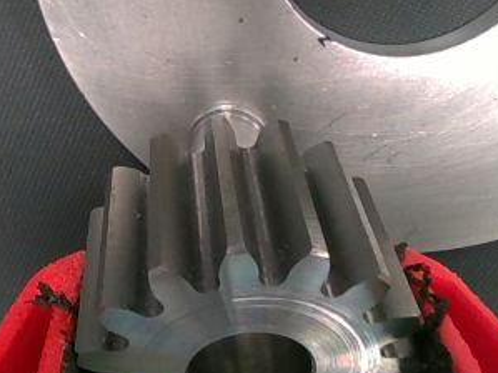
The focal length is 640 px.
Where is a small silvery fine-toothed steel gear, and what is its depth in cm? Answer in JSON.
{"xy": [247, 315], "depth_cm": 7.4}
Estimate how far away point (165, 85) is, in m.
0.123
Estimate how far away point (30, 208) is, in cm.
14.6
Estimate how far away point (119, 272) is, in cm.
7.7
